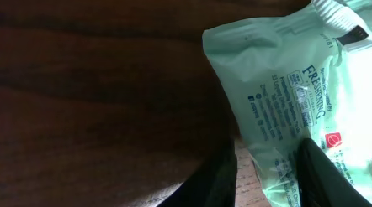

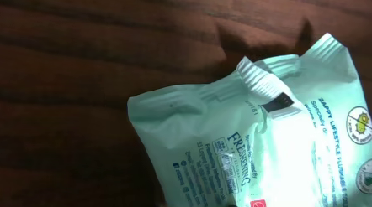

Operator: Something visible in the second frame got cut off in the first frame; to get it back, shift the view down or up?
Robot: up
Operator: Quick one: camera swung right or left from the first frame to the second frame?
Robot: right
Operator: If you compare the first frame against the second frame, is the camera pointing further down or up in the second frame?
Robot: up
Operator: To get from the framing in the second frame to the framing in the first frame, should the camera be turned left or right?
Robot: left
